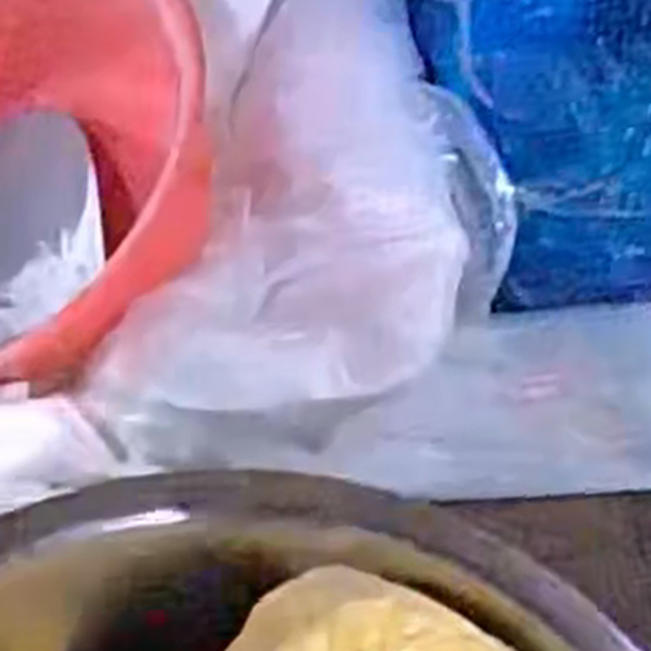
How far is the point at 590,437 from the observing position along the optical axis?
91.9 cm

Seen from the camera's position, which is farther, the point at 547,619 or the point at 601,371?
the point at 601,371

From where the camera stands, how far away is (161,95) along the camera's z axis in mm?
983

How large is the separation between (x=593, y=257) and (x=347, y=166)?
19.9cm

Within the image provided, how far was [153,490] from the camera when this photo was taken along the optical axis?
754mm

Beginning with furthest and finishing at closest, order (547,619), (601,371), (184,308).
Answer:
(601,371) → (184,308) → (547,619)

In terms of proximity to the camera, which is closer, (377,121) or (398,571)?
(398,571)

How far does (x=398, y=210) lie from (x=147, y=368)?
19.8 centimetres

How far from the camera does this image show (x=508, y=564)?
72.4cm

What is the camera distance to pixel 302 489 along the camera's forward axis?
2.435 feet

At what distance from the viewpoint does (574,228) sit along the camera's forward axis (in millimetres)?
921

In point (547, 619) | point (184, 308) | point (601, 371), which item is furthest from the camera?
point (601, 371)

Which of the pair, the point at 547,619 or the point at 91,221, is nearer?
the point at 547,619

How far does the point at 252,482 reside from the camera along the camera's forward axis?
0.74 meters

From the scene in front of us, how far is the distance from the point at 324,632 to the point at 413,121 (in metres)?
0.37

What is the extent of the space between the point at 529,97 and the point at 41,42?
0.36m

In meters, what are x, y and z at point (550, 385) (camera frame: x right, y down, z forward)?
(0.162, 0.043, 0.931)

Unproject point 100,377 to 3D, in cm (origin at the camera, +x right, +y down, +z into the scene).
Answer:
(-14.1, 3.3, 82.1)

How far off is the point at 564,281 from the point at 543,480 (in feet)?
0.49

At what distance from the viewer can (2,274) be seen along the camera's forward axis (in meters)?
0.93

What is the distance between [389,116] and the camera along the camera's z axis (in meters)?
0.90

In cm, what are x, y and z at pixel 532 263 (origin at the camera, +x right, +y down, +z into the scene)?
(15.1, -4.5, 93.8)

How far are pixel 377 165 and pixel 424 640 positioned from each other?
1.120ft
